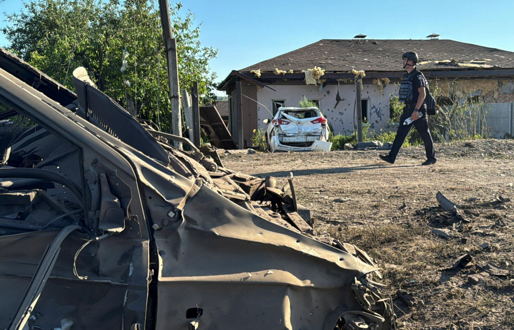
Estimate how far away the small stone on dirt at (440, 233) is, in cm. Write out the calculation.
Edges: (431, 230), (449, 235)
Real size ≈ 19.3 cm
Size in pixels = √((449 - 431)² + (235 - 230)²) = 19 px
Focal length ≈ 420 px
Distance = focal length × real size / size in pixels = 420 × 19.3 / 19 = 426.6 cm
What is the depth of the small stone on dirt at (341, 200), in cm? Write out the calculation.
Edges: (332, 200), (350, 200)
Real size ≈ 25.4 cm
Size in pixels = 350 - 332 = 18 px
Distance = focal length × real size / size in pixels = 420 × 25.4 / 18 = 592.7 cm
